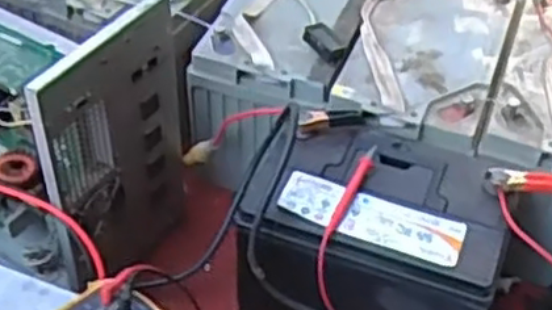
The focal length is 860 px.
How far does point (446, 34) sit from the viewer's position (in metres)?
1.001

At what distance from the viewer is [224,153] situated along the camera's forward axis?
105.5 cm

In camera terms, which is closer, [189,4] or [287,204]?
[287,204]

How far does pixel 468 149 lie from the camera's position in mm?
887

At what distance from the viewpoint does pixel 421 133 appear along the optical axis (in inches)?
35.44

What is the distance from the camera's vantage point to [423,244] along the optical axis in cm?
78.9

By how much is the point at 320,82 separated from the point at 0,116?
0.335 m

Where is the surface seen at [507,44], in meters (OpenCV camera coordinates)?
(0.270, -0.129, 0.989)

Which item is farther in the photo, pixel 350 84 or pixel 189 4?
pixel 189 4

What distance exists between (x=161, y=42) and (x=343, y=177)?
0.754 ft

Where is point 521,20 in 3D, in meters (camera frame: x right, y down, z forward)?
(0.297, -0.163, 1.028)

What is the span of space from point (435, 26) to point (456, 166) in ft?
0.730

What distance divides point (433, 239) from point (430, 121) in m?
0.162

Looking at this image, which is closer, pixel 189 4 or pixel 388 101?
pixel 388 101

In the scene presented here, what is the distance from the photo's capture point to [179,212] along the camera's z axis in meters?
1.061

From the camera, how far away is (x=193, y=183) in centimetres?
108.3

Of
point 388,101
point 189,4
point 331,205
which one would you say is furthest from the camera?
point 189,4

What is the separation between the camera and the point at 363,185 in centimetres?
83.6

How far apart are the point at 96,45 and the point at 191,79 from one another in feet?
0.706

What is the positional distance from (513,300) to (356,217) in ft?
0.897

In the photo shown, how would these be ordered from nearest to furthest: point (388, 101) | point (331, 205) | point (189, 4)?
point (331, 205) → point (388, 101) → point (189, 4)

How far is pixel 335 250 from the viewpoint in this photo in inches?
31.61

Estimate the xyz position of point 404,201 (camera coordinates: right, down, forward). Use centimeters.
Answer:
(12.5, 4.5, 83.0)
